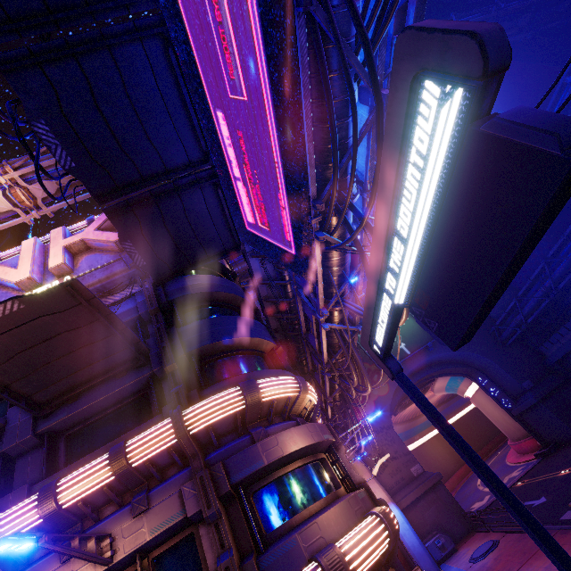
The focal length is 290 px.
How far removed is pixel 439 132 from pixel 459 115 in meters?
0.22

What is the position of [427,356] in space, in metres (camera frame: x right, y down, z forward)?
(15.71, 7.83, 31.52)

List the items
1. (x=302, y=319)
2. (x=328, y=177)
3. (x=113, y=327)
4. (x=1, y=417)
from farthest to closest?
(x=302, y=319) > (x=1, y=417) > (x=113, y=327) > (x=328, y=177)

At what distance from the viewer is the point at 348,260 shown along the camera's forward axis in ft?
34.9

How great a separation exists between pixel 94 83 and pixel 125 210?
367 centimetres

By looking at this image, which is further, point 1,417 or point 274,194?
point 1,417

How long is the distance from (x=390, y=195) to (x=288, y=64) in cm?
407

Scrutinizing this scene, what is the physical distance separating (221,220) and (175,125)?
13.0 feet

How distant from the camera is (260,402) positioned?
916 cm

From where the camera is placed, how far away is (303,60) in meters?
5.41

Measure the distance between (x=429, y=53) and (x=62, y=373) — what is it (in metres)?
12.3

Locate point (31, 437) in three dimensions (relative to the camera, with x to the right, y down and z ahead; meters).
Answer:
(-8.38, 5.02, 9.42)

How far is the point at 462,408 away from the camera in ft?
212

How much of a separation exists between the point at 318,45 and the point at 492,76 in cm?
449

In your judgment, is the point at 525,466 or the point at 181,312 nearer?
the point at 181,312

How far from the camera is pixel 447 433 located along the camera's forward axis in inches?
192

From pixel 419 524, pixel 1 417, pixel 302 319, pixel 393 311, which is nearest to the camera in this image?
pixel 393 311

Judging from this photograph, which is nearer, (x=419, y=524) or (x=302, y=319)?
(x=302, y=319)

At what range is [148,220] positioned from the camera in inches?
428

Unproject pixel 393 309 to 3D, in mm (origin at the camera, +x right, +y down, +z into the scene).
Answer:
(1693, 372, 4496)

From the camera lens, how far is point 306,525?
735 cm

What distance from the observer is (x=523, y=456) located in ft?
110

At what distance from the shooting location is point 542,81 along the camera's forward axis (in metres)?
28.7
